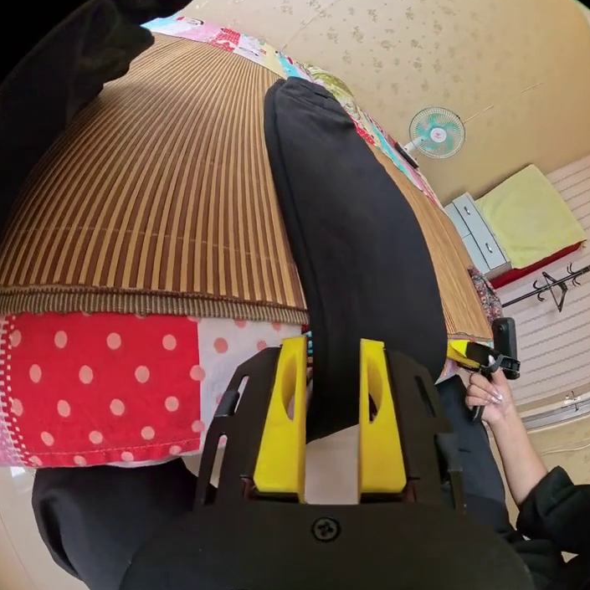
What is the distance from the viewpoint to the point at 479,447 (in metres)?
0.317

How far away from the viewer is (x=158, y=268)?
0.139 metres

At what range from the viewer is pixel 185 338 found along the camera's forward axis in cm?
13.2

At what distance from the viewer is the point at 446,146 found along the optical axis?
128.1 cm

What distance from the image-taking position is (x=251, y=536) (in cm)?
3.5

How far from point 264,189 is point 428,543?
0.921 ft

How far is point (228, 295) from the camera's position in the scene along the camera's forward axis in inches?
6.23

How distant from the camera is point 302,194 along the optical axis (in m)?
0.251

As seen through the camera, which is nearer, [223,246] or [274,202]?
[223,246]

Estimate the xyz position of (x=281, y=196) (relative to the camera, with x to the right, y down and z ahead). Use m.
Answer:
(-0.016, -0.105, 0.244)

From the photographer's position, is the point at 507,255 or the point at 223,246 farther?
the point at 507,255

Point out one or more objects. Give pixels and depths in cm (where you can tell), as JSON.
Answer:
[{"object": "patchwork quilt", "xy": [99, 387]}, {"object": "fan", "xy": [436, 132]}, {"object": "black long pants", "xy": [350, 220]}, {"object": "bamboo mat", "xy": [157, 212], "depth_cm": 15.8}, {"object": "coat rack", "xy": [555, 283]}]

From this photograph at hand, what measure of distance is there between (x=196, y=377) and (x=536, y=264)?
2.895 meters

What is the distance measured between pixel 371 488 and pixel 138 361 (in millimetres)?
128

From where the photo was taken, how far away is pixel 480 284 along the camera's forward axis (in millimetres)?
893

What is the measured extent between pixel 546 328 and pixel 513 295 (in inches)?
20.60

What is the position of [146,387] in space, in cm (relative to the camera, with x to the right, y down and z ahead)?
(-8.5, 4.6, 11.2)
